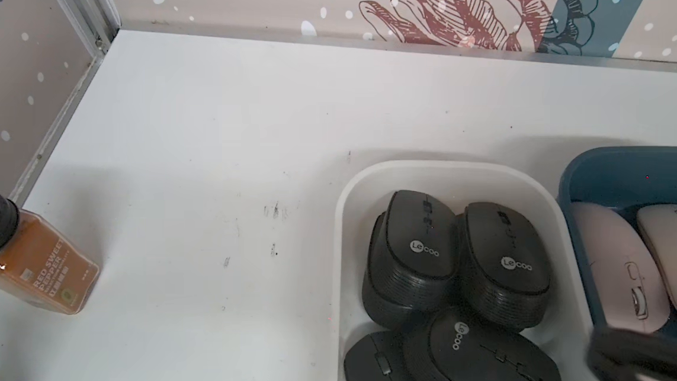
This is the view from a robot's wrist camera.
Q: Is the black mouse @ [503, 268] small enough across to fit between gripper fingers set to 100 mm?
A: yep
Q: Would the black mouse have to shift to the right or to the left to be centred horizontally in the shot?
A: left
